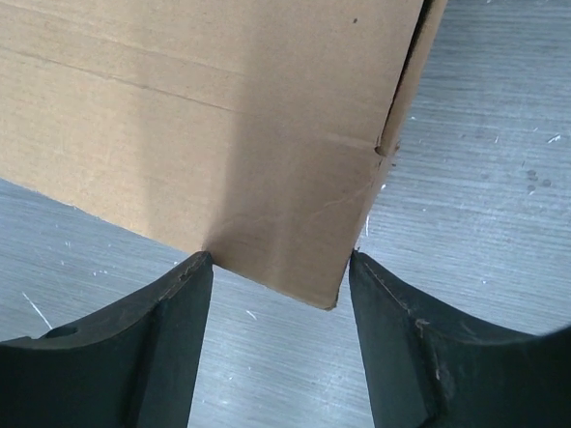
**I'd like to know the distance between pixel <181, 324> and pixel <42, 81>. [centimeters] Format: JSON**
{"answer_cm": 11.6}

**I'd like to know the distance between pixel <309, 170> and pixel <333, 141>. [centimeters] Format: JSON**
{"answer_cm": 1.3}

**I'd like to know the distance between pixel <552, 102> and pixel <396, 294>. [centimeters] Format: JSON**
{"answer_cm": 15.2}

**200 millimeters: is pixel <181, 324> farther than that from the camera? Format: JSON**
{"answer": false}

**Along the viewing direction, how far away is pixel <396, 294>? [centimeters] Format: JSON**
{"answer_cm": 9.7}

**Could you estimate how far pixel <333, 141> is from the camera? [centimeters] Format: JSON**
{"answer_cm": 12.2}

